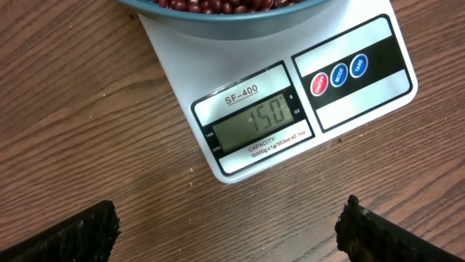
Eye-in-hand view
**Question:** In the end effector frame, what up/down move lines me up with the scale at (291, 94), in cm? Reply in plain English.
**Answer:** Estimate: 2.5 centimeters up.

**Question:** How deep is the scale at (291, 94) relative to the fingertips, in the gripper's pointing direction, in cm? Reply in plain English.
**Answer:** Approximately 8.1 centimeters.

**Question:** Sideways adjustment for the scale at (291, 94), in cm? Reply in plain English.
**Answer:** Something like 3.9 centimeters to the right.

